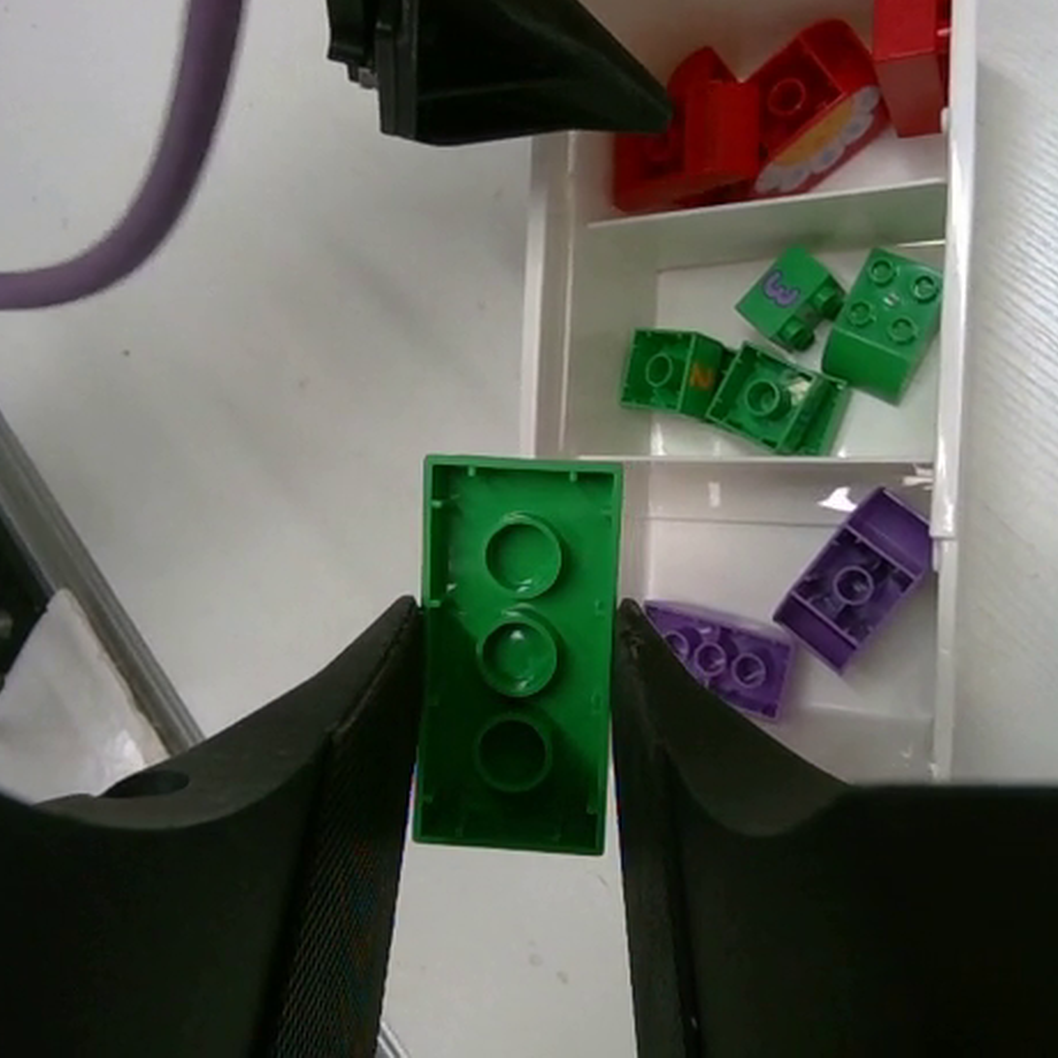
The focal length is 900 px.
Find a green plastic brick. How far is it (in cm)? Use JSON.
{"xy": [518, 530], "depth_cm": 14.5}
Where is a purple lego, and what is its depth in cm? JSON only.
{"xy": [870, 564], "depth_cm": 30.8}
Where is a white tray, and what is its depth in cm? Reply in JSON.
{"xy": [727, 518], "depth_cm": 37.3}
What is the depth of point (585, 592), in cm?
14.5
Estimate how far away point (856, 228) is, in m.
0.323
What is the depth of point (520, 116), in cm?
27.1
